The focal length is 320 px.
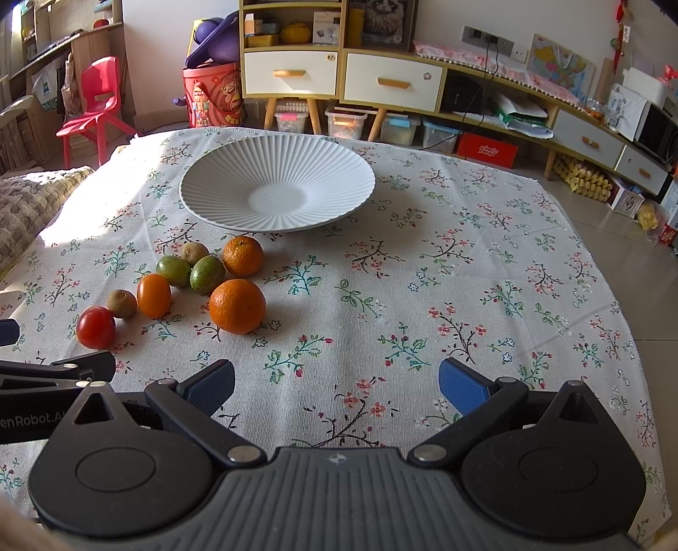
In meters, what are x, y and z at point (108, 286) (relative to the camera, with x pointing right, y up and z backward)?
(-0.225, 0.002, -0.251)

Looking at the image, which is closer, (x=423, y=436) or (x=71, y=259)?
(x=423, y=436)

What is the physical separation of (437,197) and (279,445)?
348mm

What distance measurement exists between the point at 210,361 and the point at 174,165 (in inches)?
13.44

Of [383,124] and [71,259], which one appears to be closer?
[71,259]

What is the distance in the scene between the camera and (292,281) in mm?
272

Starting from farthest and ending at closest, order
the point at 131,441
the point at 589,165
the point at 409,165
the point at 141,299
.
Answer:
1. the point at 589,165
2. the point at 409,165
3. the point at 141,299
4. the point at 131,441

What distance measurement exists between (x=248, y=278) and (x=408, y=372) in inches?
6.21

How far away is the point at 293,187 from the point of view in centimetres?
36.2

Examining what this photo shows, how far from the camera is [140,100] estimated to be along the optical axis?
126.2 cm

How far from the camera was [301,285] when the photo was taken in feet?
0.878

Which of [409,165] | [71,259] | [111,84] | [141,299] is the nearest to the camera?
[141,299]

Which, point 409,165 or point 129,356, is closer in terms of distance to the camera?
point 129,356

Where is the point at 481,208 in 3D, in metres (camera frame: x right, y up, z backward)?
(0.196, 0.108, -0.387)

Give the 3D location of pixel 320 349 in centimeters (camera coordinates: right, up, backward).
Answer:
(-1.2, -4.5, -22.8)

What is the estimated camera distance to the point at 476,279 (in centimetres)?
29.4

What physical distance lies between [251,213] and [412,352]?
20.9 centimetres

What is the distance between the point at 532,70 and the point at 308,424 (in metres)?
1.698

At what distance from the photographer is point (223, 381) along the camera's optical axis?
11.4 centimetres

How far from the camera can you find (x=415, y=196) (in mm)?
386

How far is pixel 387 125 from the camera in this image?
1.181 meters

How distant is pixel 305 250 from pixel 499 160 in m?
1.312

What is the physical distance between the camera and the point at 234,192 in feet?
1.103
